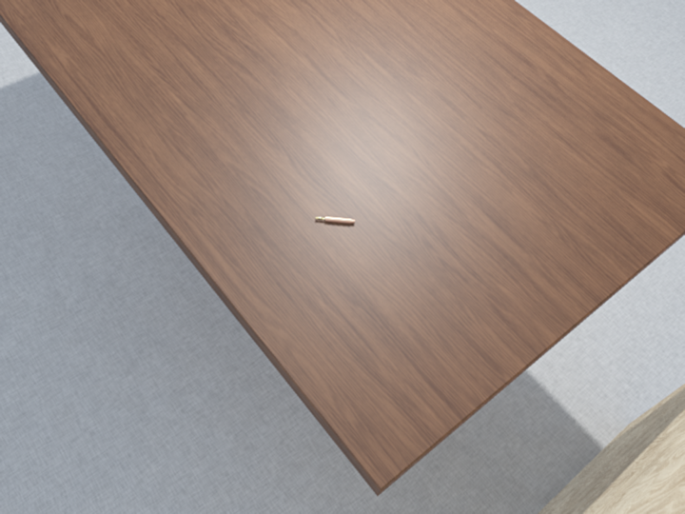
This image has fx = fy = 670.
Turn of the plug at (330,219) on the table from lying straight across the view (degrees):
3
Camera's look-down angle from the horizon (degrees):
58
